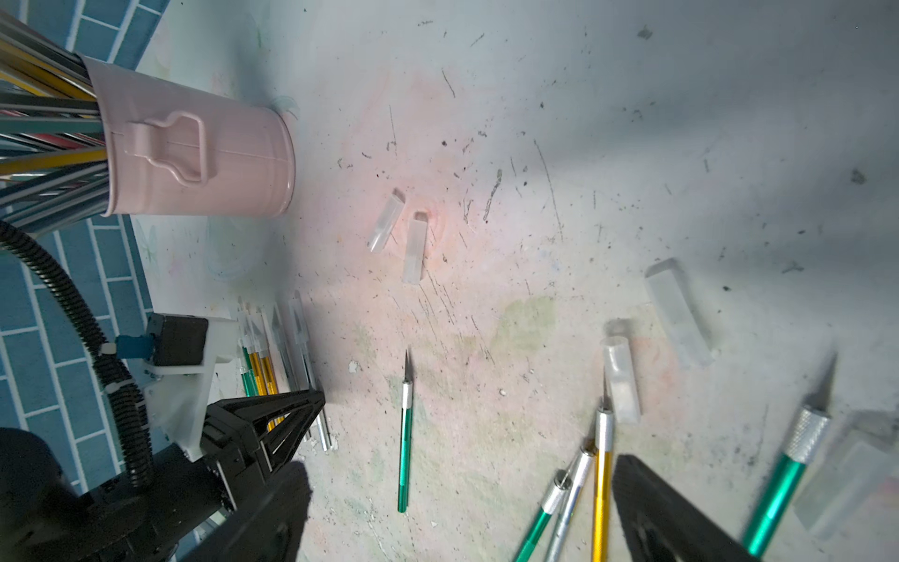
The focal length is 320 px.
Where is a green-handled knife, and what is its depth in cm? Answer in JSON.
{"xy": [407, 379], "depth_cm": 24.3}
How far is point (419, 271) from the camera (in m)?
0.22
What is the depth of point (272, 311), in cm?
34.1
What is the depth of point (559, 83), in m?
0.16
